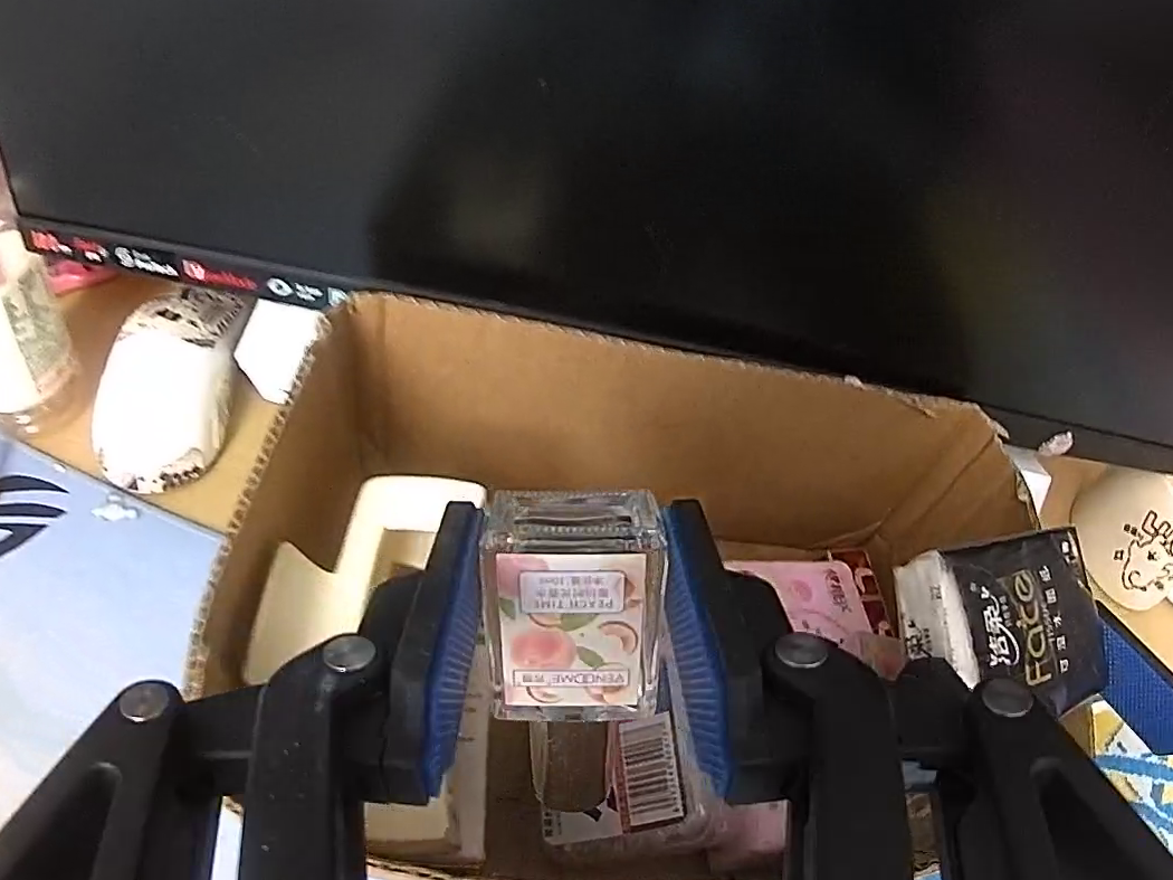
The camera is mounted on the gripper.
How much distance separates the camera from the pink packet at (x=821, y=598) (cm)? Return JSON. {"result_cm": 22.3}
